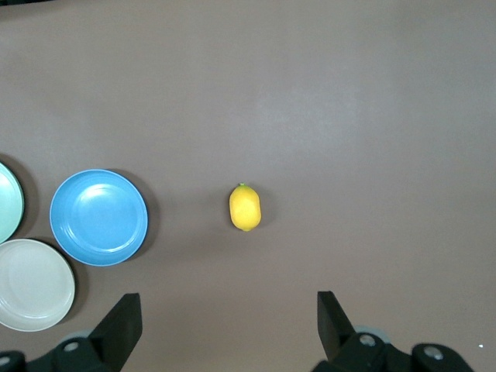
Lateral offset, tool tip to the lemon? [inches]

0.3 in right

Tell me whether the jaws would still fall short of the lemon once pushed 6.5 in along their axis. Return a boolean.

true

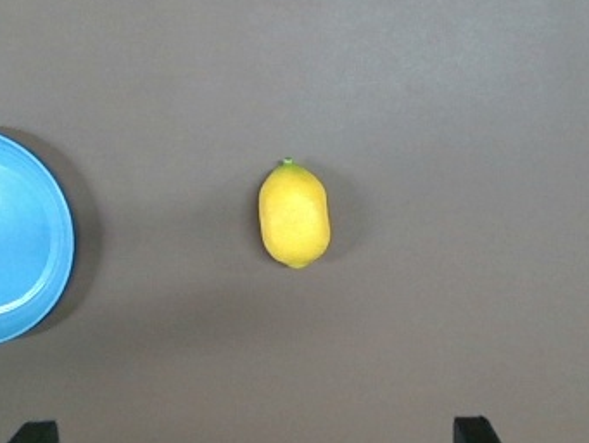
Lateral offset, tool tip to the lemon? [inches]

0.3 in right

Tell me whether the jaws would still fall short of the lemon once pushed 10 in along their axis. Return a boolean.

true

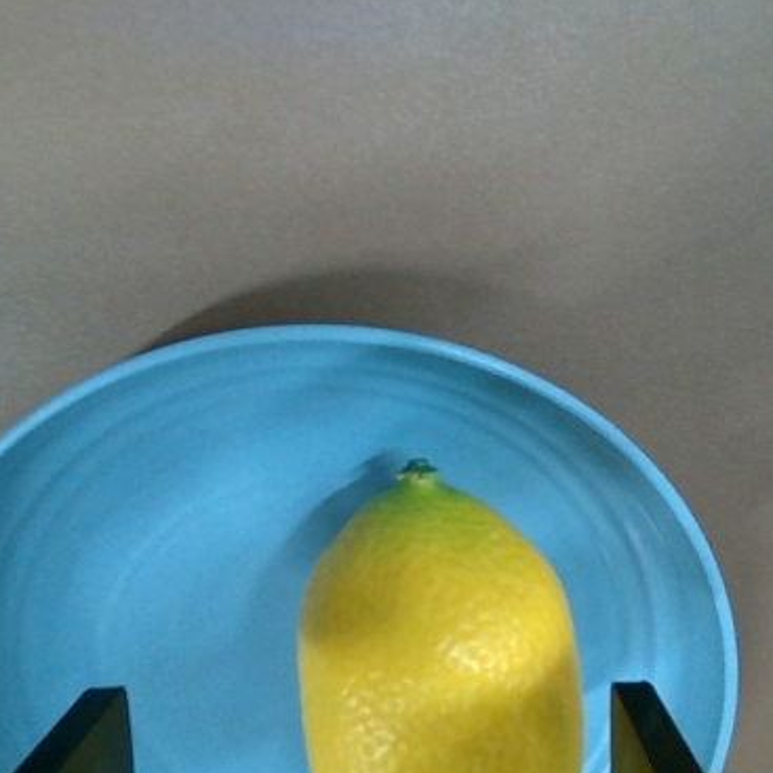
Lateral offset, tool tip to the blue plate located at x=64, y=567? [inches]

3.1 in left

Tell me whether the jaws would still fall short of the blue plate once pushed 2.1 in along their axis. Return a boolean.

false

